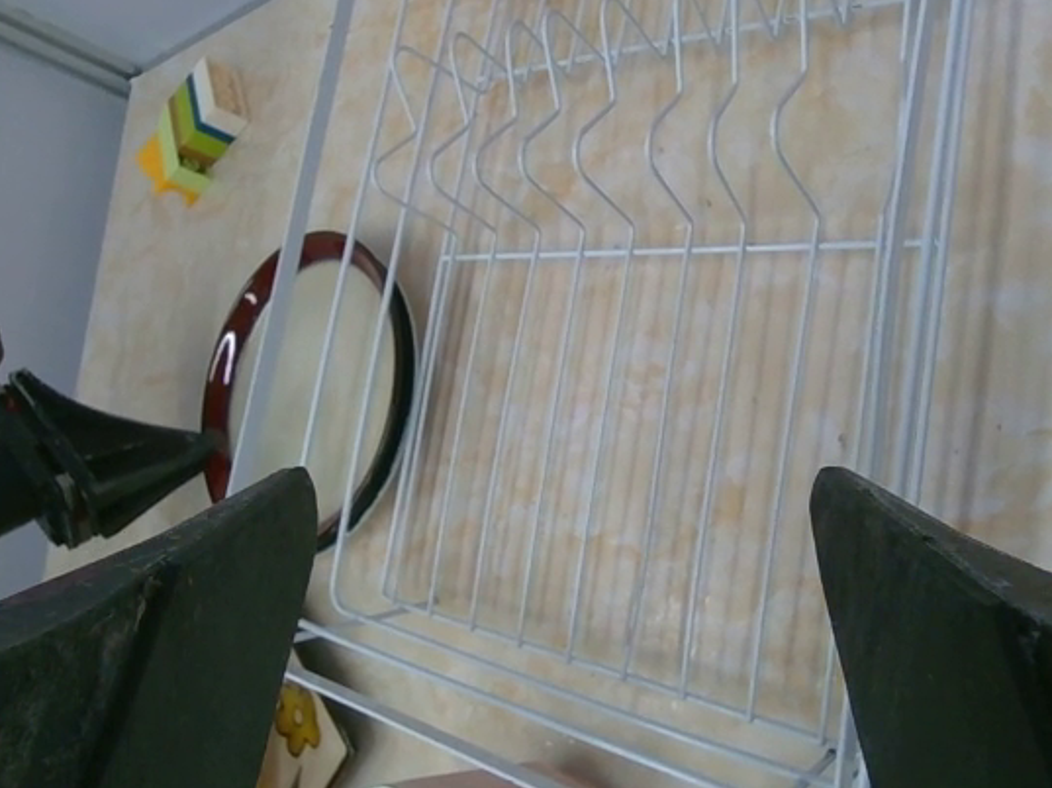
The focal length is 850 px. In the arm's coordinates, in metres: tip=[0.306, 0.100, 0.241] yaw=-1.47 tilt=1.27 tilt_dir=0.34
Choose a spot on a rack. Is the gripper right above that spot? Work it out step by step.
Rack: pixel (733, 246)
Spot straight below the gripper: (920, 573)
Error right in the image ≈ -0.067 m
Error up in the image ≈ 0.155 m
Image right, in the arm's axes = (cos(yaw), sin(yaw)) = (cos(-1.47), sin(-1.47)) = (0.101, -0.995)
Image up, in the arm's axes = (-sin(yaw), cos(yaw)) = (0.995, 0.101)
Move = error right · image right + error up · image up = -0.067 · (0.101, -0.995) + 0.155 · (0.995, 0.101) = (0.147, 0.082) m
Goal = tip + move = (0.306, 0.100) + (0.147, 0.082) = (0.453, 0.182) m
Length of the move = √(0.147² + 0.082²) = 0.168 m
Lined up (within 0.02 m)? 0.168 ≥ 0.02, so no
